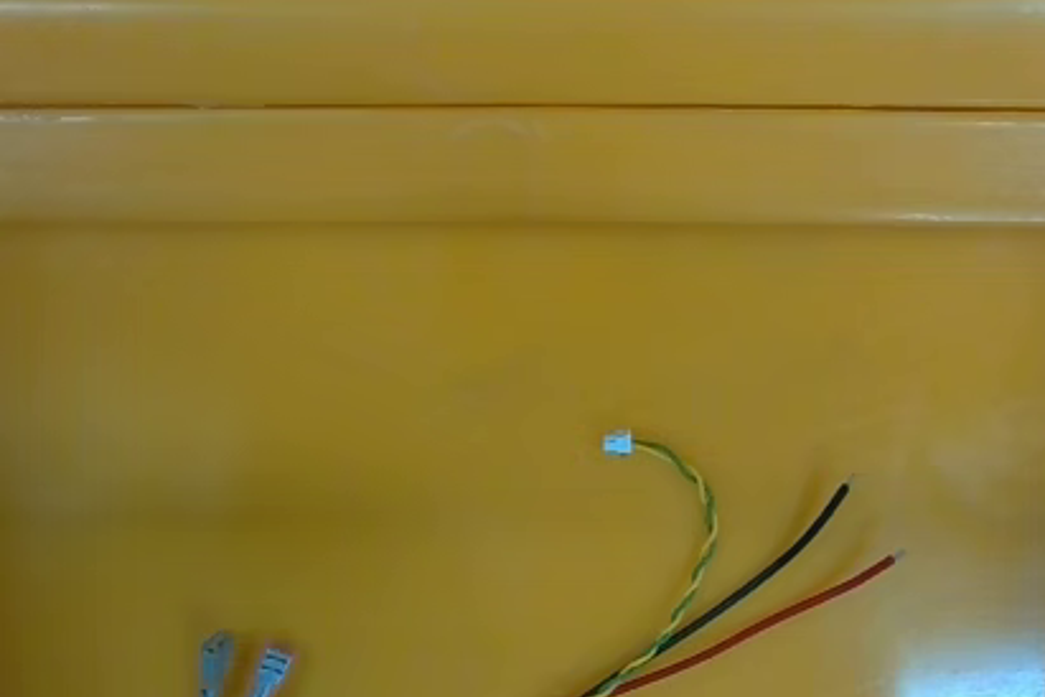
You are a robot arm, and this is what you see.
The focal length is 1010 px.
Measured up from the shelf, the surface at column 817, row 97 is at 2.5 inches.
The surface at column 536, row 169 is 2.5 inches above the shelf.
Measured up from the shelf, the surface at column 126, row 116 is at 2.5 inches.
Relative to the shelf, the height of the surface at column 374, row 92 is 2.5 inches.
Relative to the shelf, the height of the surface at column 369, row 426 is 0.0 inches.
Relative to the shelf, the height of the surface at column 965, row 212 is 2.5 inches.
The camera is 7.6 inches above the shelf.
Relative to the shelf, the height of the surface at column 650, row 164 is 2.5 inches.
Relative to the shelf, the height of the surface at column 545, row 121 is 2.5 inches.
